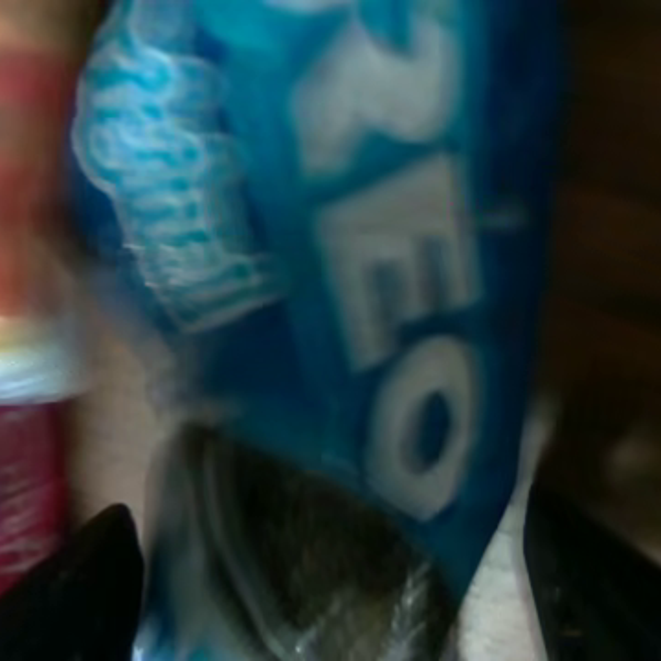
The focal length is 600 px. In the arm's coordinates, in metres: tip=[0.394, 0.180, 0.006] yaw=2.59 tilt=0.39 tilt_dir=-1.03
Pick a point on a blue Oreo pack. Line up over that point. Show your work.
Blue Oreo pack: pixel (314, 136)
Spot straight below the gripper: (314, 546)
Gap right in the image ≈ 0.004 m
Gap up in the image ≈ 0.061 m
Image right, in the arm's axes = (cos(yaw), sin(yaw)) = (cos(2.59), sin(2.59)) = (-0.852, 0.524)
Image up, in the arm's axes = (-sin(yaw), cos(yaw)) = (-0.524, -0.852)
Move = gap right × image right + gap up × image up = 0.004 × (-0.852, 0.524) + 0.061 × (-0.524, -0.852) = (-0.035, -0.050) m
Target = tip + move = (0.394, 0.180) + (-0.035, -0.050) = (0.359, 0.130) m
Distance to move = √((-0.035)² + (-0.050)²) = 0.061 m
Already lined up (within 0.02 m)? 0.061 ≥ 0.02, so no
